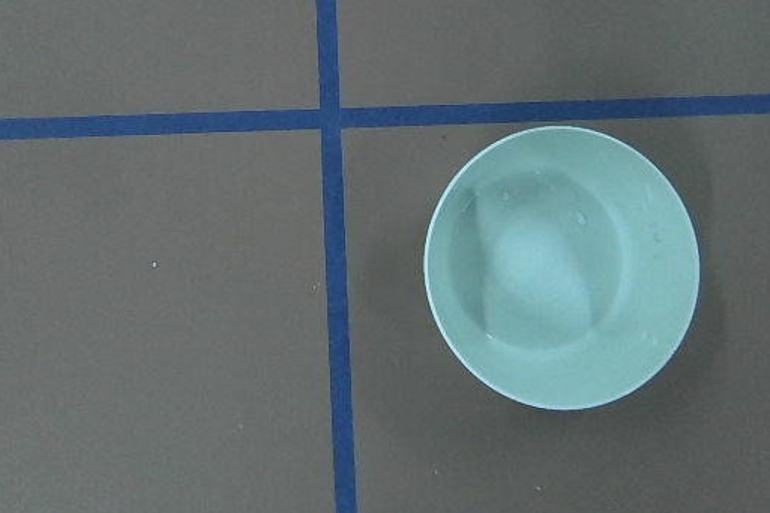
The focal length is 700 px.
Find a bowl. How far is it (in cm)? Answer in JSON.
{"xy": [560, 260], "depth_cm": 34.5}
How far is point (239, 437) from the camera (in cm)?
33.1
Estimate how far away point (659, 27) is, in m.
0.36
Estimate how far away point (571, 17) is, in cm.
35.4
